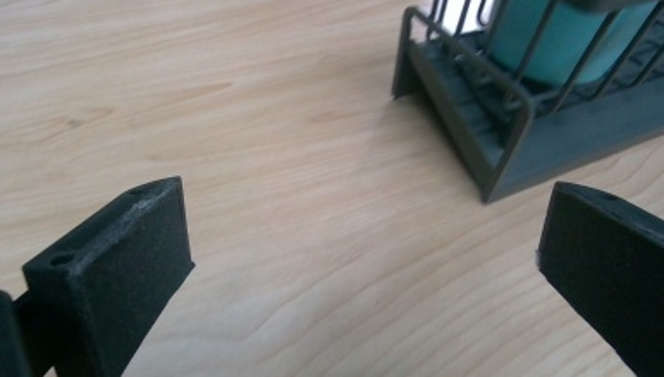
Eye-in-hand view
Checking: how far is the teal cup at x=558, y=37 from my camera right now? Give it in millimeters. 173
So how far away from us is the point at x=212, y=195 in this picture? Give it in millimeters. 185
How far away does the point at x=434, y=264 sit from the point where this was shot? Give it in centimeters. 16.5
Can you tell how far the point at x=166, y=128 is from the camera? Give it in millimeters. 215
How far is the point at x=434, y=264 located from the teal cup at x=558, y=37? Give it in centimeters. 12.1
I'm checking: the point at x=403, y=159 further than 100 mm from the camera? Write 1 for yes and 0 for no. 1
